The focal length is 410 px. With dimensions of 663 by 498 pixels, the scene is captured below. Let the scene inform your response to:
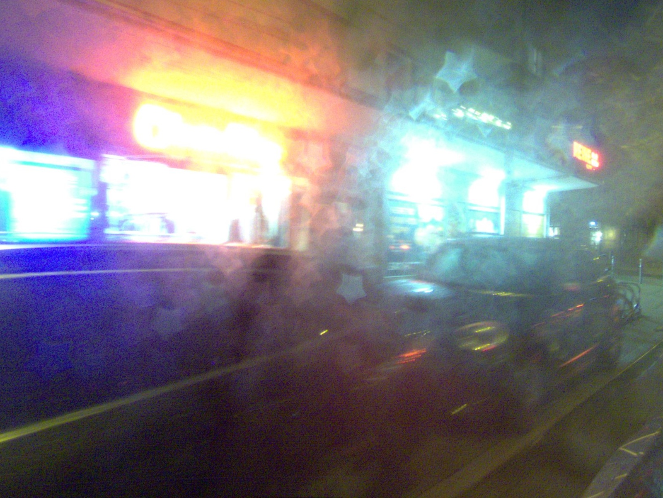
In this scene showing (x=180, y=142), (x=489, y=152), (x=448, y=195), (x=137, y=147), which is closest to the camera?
(x=137, y=147)

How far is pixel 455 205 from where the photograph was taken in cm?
1280

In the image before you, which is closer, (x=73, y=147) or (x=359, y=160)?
(x=73, y=147)

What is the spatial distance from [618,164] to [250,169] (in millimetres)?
42057

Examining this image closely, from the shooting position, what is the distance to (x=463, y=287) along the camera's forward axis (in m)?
4.20

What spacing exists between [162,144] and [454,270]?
482 centimetres

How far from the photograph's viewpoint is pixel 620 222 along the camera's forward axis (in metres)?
40.4

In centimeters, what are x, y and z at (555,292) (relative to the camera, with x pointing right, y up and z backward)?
(212, -40, -408)

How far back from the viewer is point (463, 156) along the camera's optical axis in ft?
37.4

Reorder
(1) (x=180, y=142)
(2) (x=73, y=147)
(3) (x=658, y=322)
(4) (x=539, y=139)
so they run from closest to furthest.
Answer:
(2) (x=73, y=147)
(1) (x=180, y=142)
(3) (x=658, y=322)
(4) (x=539, y=139)

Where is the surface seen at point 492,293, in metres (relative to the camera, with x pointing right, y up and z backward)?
(1.52, -0.41, -4.04)

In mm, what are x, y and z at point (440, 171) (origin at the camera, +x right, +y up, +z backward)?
(3153, 2177, -12202)

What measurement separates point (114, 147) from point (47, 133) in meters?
0.94

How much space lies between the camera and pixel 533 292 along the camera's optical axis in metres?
3.98

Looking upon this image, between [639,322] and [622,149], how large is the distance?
38.4 meters

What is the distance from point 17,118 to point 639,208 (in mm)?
51975

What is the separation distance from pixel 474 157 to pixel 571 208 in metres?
36.0

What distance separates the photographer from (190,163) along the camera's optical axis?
7336 mm

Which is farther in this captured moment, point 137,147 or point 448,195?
point 448,195

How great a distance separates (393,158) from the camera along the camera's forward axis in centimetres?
1064

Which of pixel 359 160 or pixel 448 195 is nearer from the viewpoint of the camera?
pixel 359 160

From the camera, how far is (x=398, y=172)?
1080cm

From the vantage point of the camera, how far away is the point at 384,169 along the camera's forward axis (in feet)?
34.2
